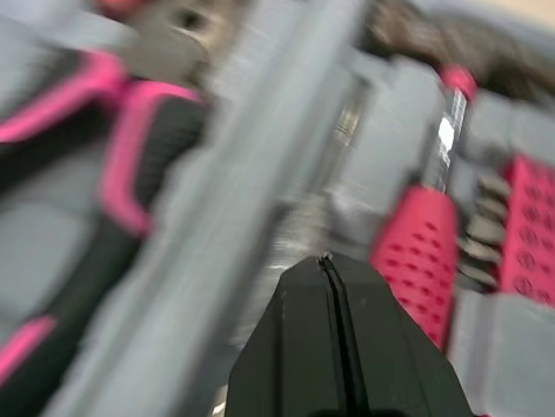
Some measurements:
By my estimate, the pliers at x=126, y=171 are 11 centimeters from the camera.
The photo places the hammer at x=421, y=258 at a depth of 11 centimeters.
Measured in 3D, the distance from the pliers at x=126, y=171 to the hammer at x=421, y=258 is 7 centimeters.
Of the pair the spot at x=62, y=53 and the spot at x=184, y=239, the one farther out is the spot at x=62, y=53.
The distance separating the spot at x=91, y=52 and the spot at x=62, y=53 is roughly 1 centimeter.
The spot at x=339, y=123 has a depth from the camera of 14 centimeters.
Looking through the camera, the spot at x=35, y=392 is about 9 centimeters away.
